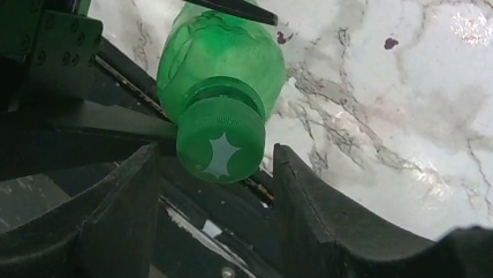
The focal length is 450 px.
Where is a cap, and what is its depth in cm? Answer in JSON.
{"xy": [220, 144], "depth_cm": 14.7}
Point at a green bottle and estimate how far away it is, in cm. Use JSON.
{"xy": [222, 68], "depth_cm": 17.8}
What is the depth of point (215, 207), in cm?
39.3
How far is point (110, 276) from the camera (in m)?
0.090
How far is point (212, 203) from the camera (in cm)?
39.4
